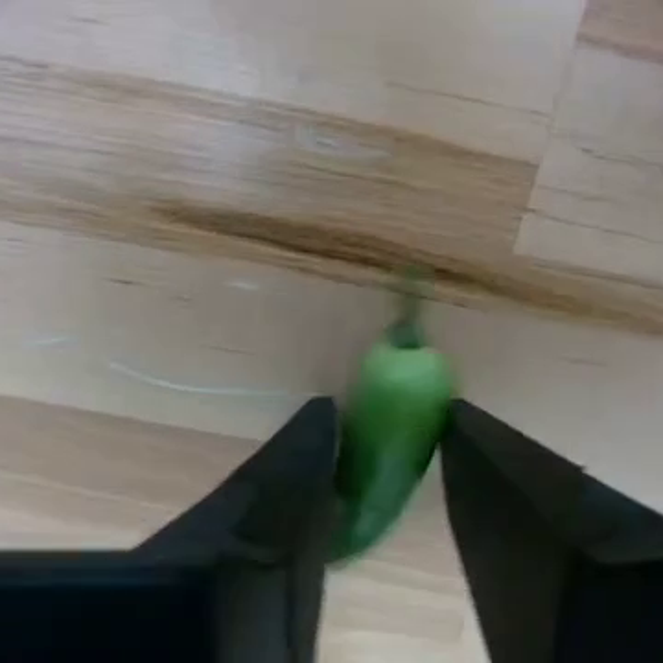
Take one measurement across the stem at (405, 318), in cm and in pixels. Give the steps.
True span ≈ 1.3 cm
Opposite edges: (404, 275), (406, 349)
Span in the image = √((406 - 404)² + (349 - 275)²) = 74 px
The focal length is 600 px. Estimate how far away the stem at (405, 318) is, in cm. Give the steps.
Depth = focal length · true span / span in the image = 600 · 1.3 / 74 = 10.5 cm
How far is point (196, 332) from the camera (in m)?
0.104
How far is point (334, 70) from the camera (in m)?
0.087
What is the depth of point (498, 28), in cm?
8.5
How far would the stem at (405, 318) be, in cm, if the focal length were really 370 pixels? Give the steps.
Depth = focal length · true span / span in the image = 370 · 1.3 / 74 = 6.5 cm
